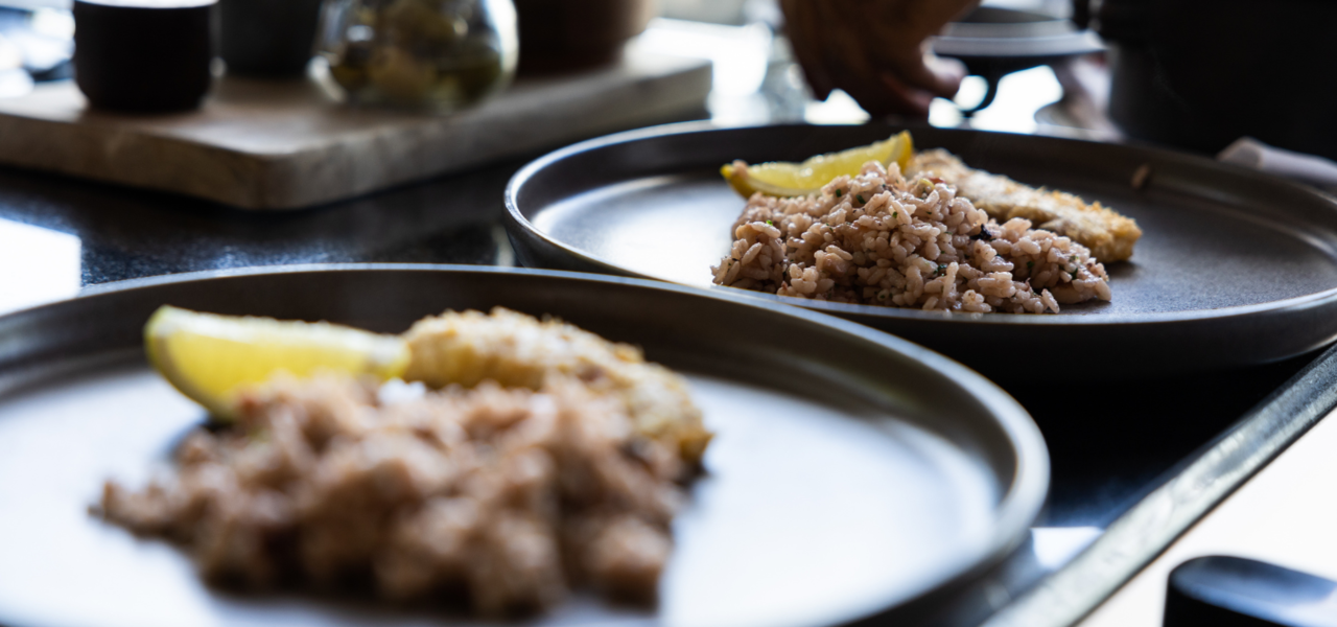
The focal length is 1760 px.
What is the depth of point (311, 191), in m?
0.792
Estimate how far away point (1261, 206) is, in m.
0.759
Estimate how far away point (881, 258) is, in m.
0.607
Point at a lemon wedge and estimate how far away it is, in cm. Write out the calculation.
Position in the image: (259, 352)
Edge pixels: (144, 349), (406, 352)
Size in the image = √((406 − 144)² + (352 − 349)²) = 262 px
Physical size ≈ 6.9 cm
Distance = focal length × physical size / size in the image = 1760 × 6.9 / 262 = 46.4 cm
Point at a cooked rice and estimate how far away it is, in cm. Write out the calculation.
Position in the image: (443, 474)
Edge pixels: (100, 507), (705, 443)
Size in the image = √((705 − 100)² + (507 − 443)²) = 608 px
Physical size ≈ 14.0 cm
Distance = focal length × physical size / size in the image = 1760 × 14.0 / 608 = 40.5 cm
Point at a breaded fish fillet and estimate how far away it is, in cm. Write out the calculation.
Position in the image: (554, 355)
Edge pixels: (409, 329), (698, 410)
Size in the image = √((698 − 409)² + (410 − 329)²) = 300 px
Physical size ≈ 8.0 cm
Distance = focal length × physical size / size in the image = 1760 × 8.0 / 300 = 46.9 cm
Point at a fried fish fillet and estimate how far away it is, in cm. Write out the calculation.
Position in the image: (1035, 205)
Edge pixels: (912, 159), (1134, 242)
Size in the image = √((1134 − 912)² + (242 − 159)²) = 237 px
Physical size ≈ 9.4 cm
Distance = focal length × physical size / size in the image = 1760 × 9.4 / 237 = 69.8 cm
